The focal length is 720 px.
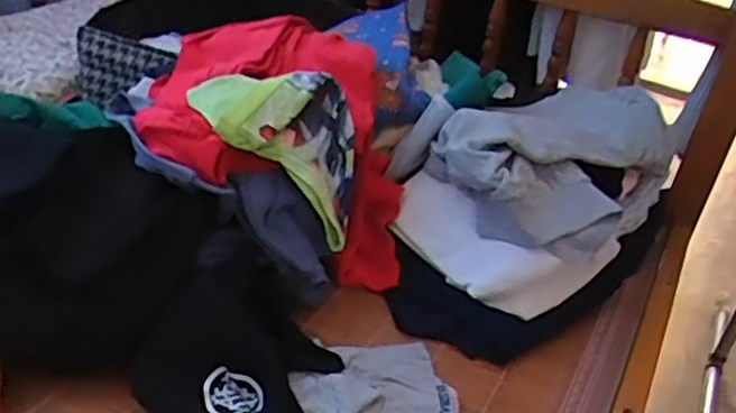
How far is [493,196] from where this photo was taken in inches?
31.32

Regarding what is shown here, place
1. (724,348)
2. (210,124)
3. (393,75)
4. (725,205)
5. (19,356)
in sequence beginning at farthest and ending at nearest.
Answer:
(725,205)
(724,348)
(393,75)
(210,124)
(19,356)

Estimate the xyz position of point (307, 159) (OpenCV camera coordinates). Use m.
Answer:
(-0.064, -0.050, 0.769)

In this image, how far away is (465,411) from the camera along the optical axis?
0.729 meters

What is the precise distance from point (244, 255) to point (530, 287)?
31.8cm

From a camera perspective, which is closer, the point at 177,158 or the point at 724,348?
the point at 177,158

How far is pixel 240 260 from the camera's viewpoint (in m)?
0.759

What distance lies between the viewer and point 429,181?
35.18 inches

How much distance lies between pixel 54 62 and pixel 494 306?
0.755 metres

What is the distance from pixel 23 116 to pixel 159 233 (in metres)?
0.330

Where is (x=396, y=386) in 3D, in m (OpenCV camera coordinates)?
(0.028, 0.177, 0.706)

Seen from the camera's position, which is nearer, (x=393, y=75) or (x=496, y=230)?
(x=496, y=230)

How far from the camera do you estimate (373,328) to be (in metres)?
0.831

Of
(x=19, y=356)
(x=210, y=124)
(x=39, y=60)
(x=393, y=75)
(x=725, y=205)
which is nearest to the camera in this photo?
(x=19, y=356)

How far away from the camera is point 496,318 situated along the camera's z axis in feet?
2.670

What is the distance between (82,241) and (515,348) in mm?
481

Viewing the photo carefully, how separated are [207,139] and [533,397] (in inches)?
17.16

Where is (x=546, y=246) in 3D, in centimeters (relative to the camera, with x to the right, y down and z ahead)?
(19.9, 4.4, 80.1)

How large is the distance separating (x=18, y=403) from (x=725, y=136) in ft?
3.140

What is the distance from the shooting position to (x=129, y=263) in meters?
0.722

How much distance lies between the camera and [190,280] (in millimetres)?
726

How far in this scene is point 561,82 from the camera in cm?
116.7

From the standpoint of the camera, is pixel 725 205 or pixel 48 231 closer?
pixel 48 231
